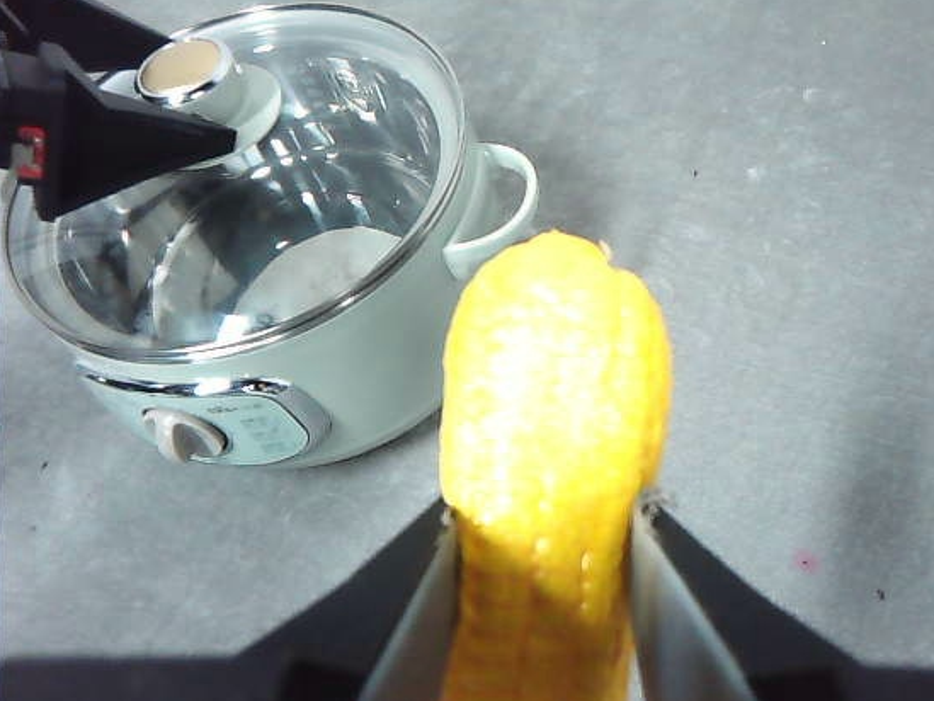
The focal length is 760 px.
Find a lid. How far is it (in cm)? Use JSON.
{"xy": [220, 256], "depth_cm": 46.3}
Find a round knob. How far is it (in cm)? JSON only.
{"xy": [182, 434], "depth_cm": 36.1}
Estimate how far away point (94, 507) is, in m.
0.453
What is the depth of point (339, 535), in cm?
42.6
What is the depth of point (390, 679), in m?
0.089
